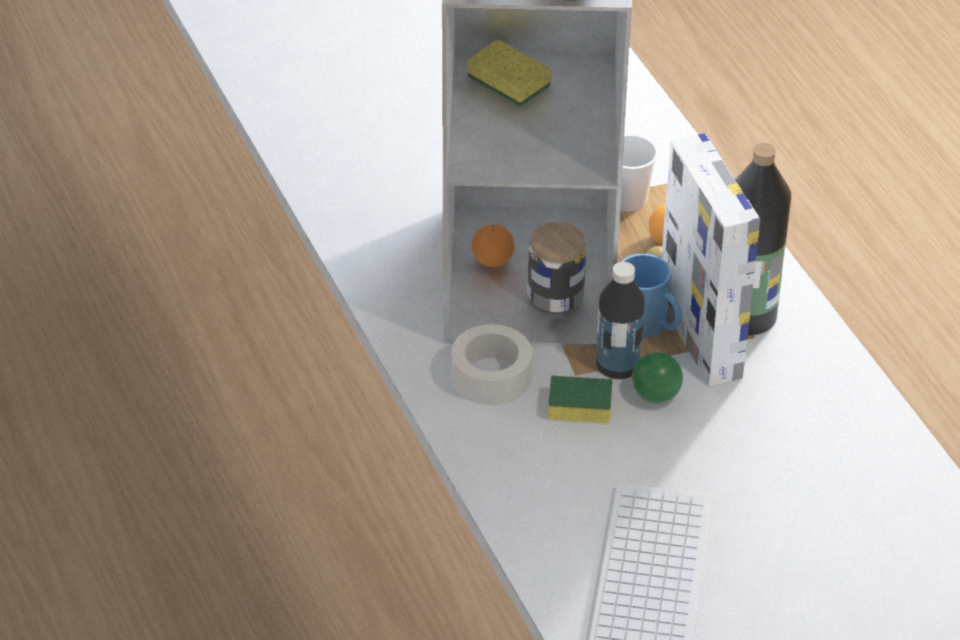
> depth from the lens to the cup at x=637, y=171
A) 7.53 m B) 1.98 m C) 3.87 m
C) 3.87 m
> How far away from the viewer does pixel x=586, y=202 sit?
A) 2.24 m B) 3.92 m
B) 3.92 m
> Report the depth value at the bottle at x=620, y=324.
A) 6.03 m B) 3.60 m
B) 3.60 m
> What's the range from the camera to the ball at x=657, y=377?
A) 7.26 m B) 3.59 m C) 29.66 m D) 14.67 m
B) 3.59 m
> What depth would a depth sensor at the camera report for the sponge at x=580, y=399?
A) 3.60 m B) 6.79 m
A) 3.60 m
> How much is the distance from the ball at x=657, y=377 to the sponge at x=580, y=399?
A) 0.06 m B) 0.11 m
B) 0.11 m
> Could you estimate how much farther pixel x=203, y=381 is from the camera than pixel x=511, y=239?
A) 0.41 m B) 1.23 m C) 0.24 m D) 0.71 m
D) 0.71 m
